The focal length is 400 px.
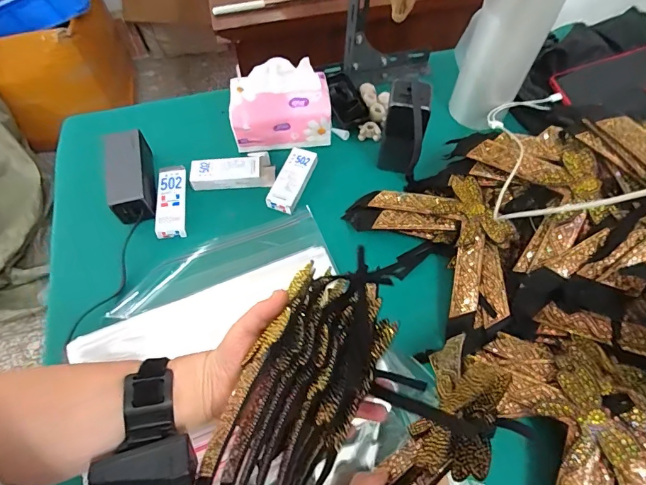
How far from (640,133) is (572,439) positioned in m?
0.333

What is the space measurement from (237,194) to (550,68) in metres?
0.514

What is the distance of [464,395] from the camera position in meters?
0.333

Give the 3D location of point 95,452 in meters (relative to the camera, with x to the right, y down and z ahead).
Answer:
(-0.169, 0.156, 0.298)

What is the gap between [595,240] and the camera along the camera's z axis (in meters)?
0.449

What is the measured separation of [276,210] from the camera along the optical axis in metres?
0.564

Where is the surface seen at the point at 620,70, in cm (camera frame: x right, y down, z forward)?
(44.8, -25.9, 60.5)

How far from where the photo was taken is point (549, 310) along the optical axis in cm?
47.1

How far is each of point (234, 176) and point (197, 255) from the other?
0.421ft

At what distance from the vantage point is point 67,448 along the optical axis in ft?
0.945

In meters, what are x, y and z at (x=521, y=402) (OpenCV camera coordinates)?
(0.205, 0.166, 0.417)

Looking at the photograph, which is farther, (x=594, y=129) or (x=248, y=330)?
(x=594, y=129)

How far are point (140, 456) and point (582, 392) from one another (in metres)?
0.409

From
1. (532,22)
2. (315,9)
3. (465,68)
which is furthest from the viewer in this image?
(315,9)

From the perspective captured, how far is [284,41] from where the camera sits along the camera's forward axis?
862 millimetres

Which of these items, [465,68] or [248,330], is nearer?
[248,330]

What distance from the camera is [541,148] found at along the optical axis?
495 millimetres

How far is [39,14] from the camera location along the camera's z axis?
118.1 centimetres

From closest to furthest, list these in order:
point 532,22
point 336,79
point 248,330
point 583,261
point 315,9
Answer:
1. point 248,330
2. point 583,261
3. point 532,22
4. point 336,79
5. point 315,9

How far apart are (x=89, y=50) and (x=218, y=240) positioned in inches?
45.29

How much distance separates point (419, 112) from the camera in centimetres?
48.7

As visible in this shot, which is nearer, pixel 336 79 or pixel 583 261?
pixel 583 261

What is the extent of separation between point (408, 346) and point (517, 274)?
153 millimetres
